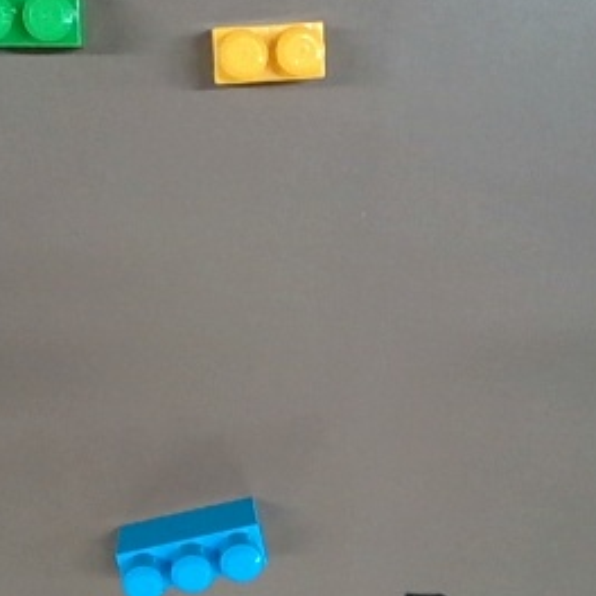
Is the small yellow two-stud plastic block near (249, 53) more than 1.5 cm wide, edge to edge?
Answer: yes
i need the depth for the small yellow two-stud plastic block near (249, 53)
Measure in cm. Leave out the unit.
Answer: 48.1
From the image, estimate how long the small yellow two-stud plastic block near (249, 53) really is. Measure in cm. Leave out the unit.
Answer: 6.0
